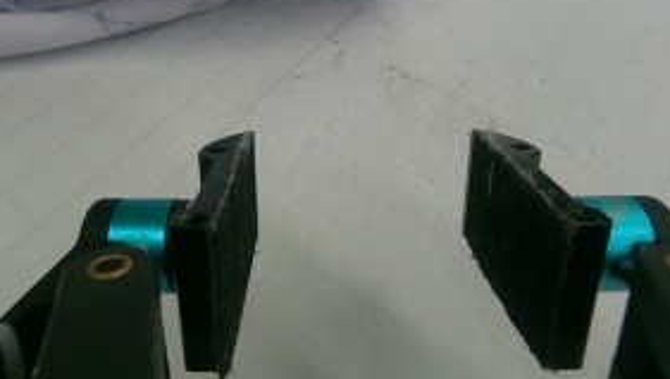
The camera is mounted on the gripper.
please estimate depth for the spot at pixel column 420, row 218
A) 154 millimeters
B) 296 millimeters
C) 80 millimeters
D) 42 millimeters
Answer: A
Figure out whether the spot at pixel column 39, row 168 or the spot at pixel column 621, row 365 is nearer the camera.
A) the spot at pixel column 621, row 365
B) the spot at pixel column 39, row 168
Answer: A
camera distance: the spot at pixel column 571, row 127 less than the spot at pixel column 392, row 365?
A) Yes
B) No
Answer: B
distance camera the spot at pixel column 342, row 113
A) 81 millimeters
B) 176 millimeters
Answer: B
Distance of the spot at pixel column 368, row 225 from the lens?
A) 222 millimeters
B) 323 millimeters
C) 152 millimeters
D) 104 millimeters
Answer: C
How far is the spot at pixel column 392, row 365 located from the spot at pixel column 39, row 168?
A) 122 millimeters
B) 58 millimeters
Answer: A
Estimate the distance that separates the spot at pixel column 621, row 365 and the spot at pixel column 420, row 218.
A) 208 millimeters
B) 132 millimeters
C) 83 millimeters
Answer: C
